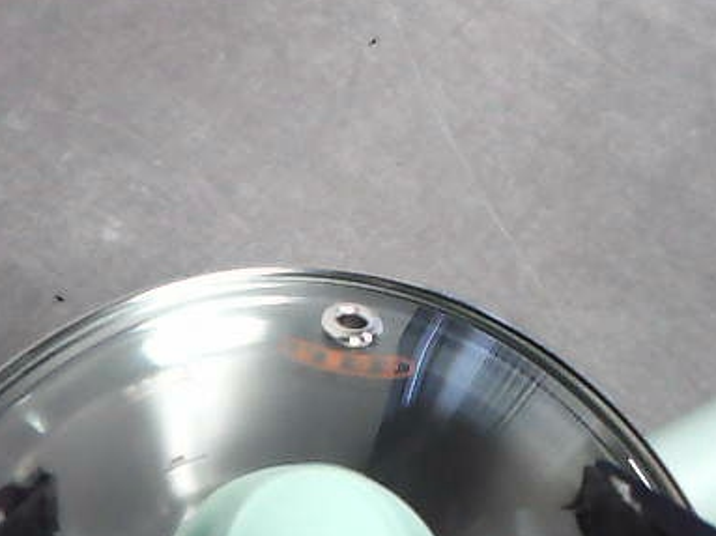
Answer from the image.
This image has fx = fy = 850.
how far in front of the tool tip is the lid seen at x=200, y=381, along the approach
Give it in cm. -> about 5.2 cm
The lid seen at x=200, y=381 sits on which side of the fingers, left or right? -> left
